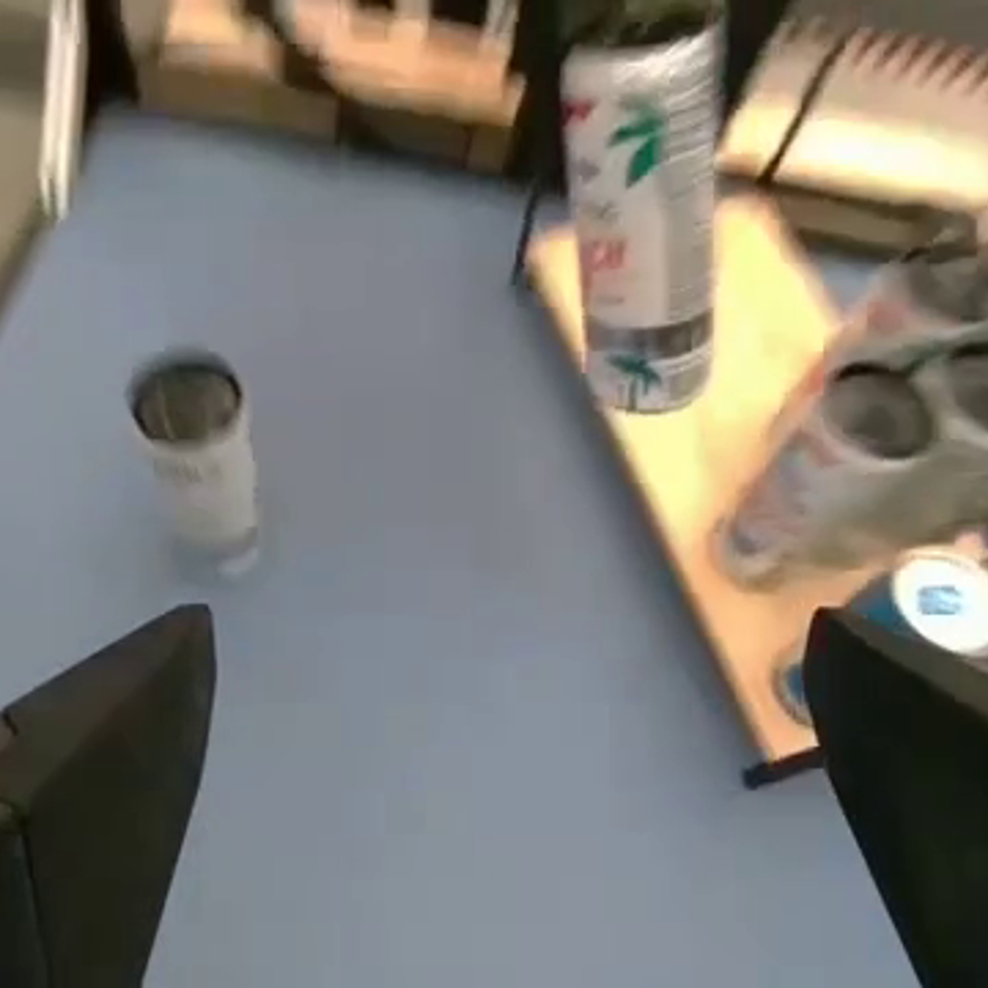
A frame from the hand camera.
Prompt: Poking the white canned beverage near (187, 393) so it drifts toward the can near (816, 517): left or right side, as the camera sees it?
Response: left

Prompt: With sorted(objs, key=lambda o: o.x), would the white canned beverage near (187, 393) appear before or after a detection at the image's centre column?
Response: before

